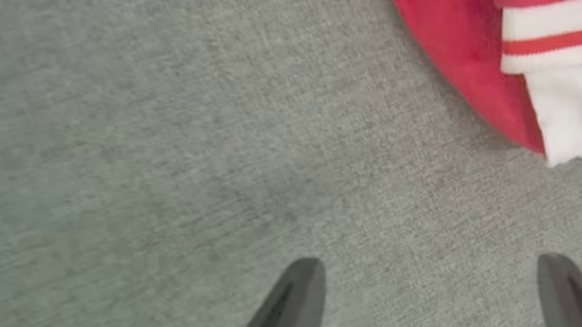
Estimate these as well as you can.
viewer distance to the surface at column 476, row 142:
0.16 m.
the surface at column 179, row 36 / the surface at column 279, row 155 distance:
0.04 m.
Euclidean the surface at column 27, row 120–the surface at column 221, row 15:
0.05 m.
real distance the surface at column 476, row 142 to the surface at column 354, row 45:
0.05 m.
